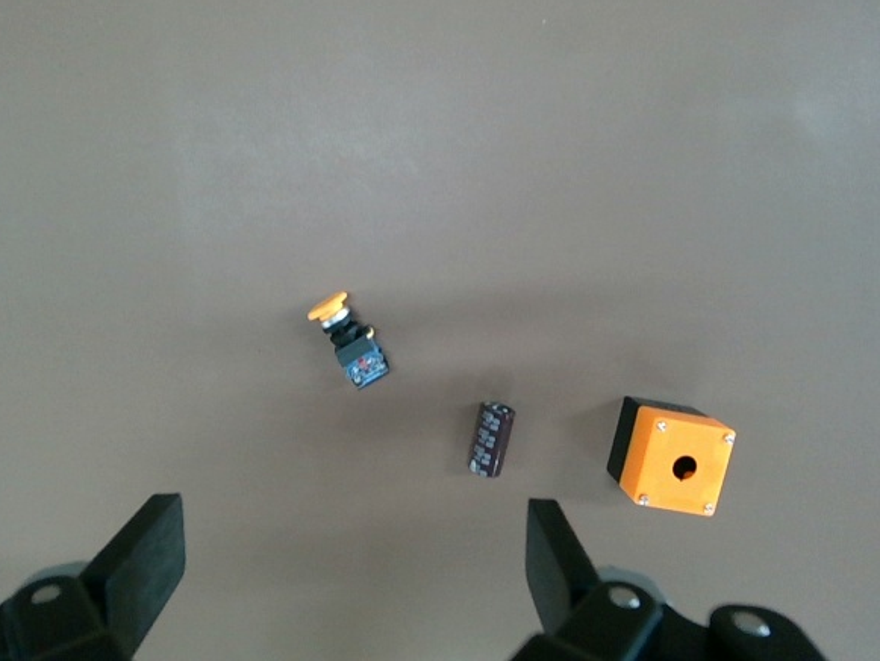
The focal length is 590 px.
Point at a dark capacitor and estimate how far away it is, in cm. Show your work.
Location: (493, 435)
Edges: (483, 477), (498, 404)
Size in the image = √((498 − 483)² + (477 − 404)²) = 75 px
True size ≈ 6.7 cm
Distance from the camera = focal length × true size ÷ size in the image = 590 × 6.7 ÷ 75 = 52.7 cm
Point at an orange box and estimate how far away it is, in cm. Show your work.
Location: (671, 458)
Edges: (658, 508), (682, 409)
Size in the image = √((682 − 658)² + (508 − 409)²) = 102 px
True size ≈ 8.6 cm
Distance from the camera = focal length × true size ÷ size in the image = 590 × 8.6 ÷ 102 = 49.7 cm
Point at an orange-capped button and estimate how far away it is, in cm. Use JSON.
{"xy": [349, 340], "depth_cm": 50.2}
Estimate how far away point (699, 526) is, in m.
0.564
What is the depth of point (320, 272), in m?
0.519
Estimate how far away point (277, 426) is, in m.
0.538
